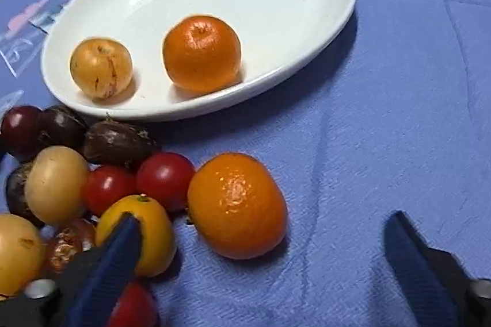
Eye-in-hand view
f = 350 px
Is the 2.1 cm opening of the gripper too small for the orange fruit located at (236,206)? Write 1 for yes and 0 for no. 1
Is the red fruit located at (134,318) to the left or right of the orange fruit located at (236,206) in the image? left
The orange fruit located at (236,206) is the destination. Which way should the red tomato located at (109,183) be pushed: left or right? right
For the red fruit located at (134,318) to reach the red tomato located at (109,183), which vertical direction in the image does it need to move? up
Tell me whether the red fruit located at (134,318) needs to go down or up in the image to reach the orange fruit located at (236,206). up
